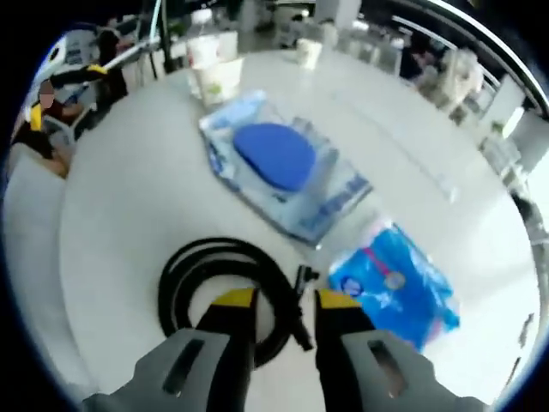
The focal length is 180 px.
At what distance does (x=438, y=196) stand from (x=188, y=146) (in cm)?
36.7

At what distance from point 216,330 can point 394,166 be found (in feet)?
0.89

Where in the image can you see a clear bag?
[323, 206]

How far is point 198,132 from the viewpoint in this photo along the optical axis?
0.719ft

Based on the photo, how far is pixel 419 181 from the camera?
212 mm

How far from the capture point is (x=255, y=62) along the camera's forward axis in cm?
41.0

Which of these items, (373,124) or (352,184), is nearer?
(352,184)

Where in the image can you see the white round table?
[120, 198]

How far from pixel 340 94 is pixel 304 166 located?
0.26 metres

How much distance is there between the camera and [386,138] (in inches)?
9.97

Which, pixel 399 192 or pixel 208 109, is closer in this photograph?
pixel 399 192

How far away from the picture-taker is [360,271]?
12.6cm

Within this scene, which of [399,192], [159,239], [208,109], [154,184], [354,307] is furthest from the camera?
[208,109]

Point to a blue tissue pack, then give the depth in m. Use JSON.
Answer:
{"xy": [395, 283], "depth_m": 0.119}

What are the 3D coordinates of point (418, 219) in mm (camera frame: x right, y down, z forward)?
(166, 12, 178)

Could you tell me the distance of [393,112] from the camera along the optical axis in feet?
1.05

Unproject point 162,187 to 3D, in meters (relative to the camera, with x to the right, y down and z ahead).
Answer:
(-0.134, -0.025, 0.172)

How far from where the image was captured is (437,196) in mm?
204

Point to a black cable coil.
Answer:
[219,246]

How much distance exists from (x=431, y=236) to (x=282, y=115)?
25.2 cm

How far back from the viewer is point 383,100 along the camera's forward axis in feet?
1.15
